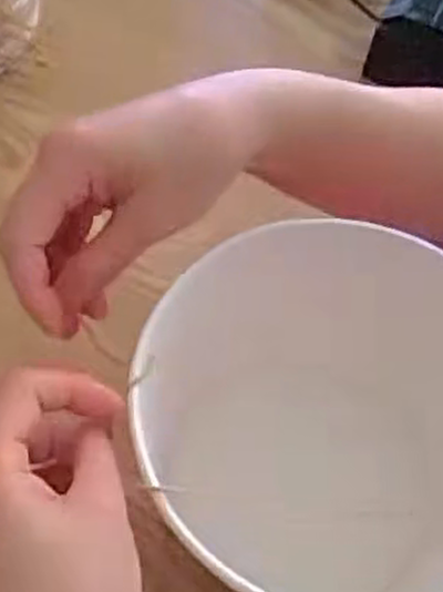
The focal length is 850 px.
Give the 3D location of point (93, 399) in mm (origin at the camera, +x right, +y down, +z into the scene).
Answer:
(-47, 38, 311)

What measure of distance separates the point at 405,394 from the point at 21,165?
273 mm

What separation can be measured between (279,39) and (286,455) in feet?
1.022

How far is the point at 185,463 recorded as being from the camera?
1.330 feet

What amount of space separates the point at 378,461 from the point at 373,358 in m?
0.051

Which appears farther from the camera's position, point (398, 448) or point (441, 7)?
point (441, 7)

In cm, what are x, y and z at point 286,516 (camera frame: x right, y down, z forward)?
(3.1, 10.6, 41.5)

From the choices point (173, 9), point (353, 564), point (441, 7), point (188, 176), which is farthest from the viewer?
point (173, 9)

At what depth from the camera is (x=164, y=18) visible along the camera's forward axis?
1.977 ft

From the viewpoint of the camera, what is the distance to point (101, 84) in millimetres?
571

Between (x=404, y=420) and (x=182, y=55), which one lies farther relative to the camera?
(x=182, y=55)

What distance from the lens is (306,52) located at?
0.595 meters

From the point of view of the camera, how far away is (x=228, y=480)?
41.0cm

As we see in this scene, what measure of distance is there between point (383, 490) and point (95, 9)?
38.2 centimetres

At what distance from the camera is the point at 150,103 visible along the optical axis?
0.330m

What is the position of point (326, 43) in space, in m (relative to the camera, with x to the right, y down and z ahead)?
(0.071, -0.173, 0.595)

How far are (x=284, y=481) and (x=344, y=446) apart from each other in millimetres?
35

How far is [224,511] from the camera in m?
0.407

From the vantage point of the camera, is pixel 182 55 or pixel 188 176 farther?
pixel 182 55

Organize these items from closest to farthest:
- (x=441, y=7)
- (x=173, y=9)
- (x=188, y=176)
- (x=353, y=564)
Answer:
1. (x=188, y=176)
2. (x=353, y=564)
3. (x=441, y=7)
4. (x=173, y=9)

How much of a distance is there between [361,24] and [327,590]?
1.241ft

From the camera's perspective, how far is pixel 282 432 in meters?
0.419

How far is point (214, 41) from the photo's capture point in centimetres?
59.7
